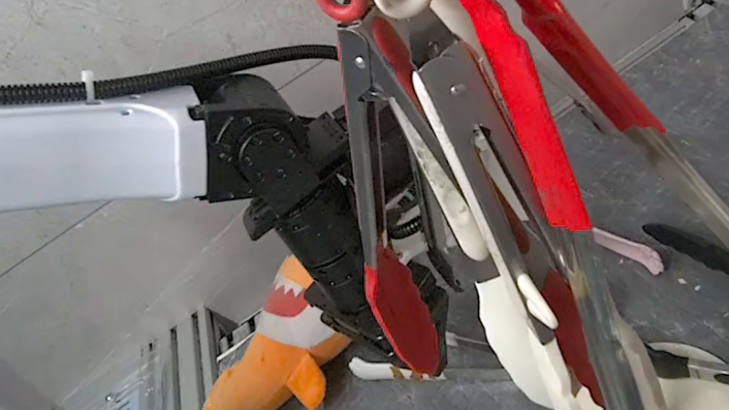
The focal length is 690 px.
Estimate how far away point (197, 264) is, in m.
0.817
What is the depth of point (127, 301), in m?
0.805
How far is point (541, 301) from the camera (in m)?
0.292
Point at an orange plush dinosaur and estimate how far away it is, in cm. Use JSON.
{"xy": [279, 368], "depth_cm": 64.2}
